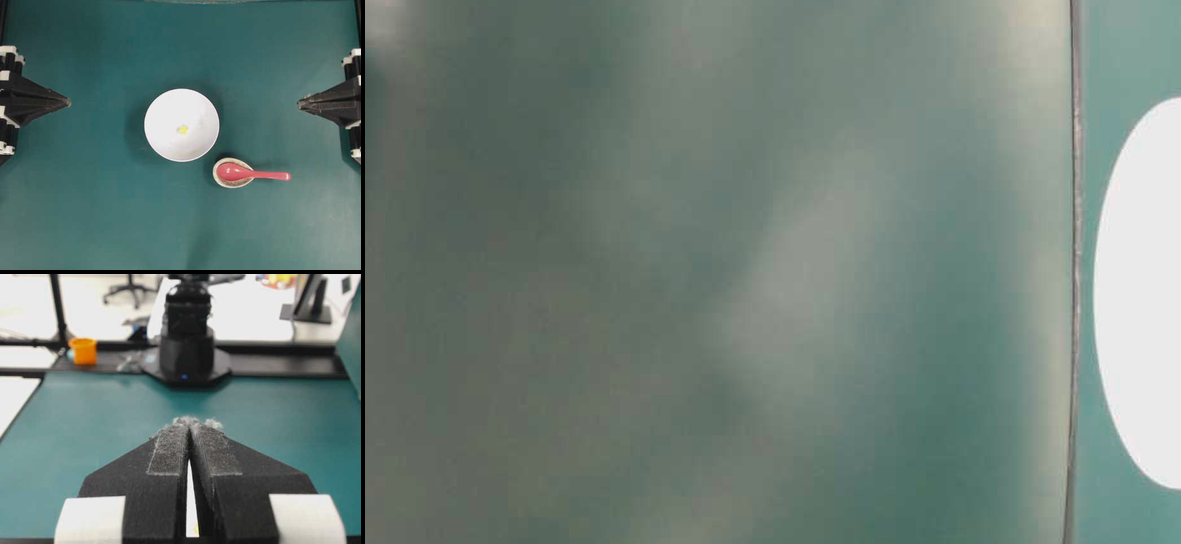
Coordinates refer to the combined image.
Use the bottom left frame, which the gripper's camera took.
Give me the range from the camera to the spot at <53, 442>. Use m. I'd estimate 0.556m.
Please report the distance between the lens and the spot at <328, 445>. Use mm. The depth is 582mm.
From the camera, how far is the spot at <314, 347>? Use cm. That's 92.0cm.
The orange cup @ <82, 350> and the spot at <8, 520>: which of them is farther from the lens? The orange cup @ <82, 350> is deeper.
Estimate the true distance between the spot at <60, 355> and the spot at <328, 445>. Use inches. Best guess: 23.9in.
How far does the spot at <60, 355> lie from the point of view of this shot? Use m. About 0.849m from the camera.
